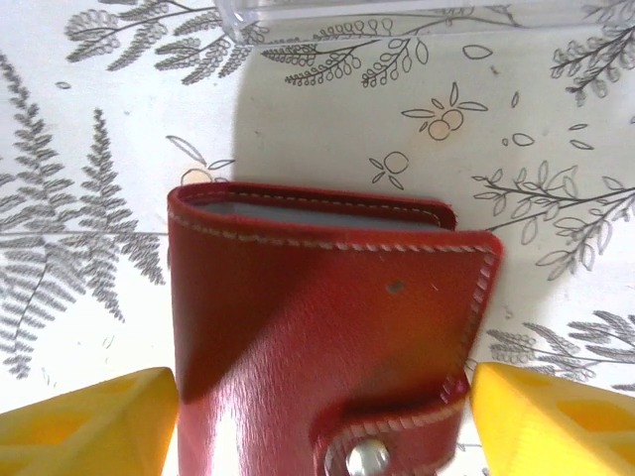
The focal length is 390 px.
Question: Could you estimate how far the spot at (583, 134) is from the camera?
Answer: about 9.2 cm

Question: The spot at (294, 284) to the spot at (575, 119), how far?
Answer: about 7.8 cm

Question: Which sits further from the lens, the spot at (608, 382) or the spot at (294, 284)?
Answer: the spot at (608, 382)

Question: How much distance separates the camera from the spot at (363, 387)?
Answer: about 7.8 cm

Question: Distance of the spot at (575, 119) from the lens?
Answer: about 9.1 cm

